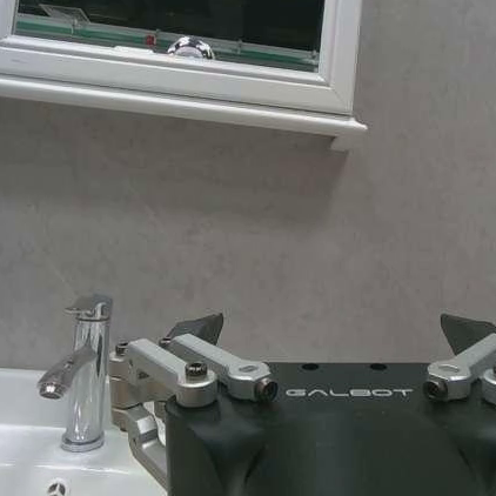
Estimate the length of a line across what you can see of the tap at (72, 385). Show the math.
Real size ≈ 18.5 cm
Opposite edges: (68, 449), (78, 300)
Size in pixels = √((78 − 68)² + (449 − 300)²) = 149 px
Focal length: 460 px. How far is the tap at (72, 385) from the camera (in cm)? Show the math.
Depth = focal length × real size / size in pixels = 460 × 18.5 / 149 = 57.1 cm
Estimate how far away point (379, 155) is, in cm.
68.2
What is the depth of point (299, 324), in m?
0.664
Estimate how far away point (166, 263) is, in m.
0.652
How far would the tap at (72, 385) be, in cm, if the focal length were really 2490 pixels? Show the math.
Depth = focal length × real size / size in pixels = 2490 × 18.5 / 149 = 309.2 cm
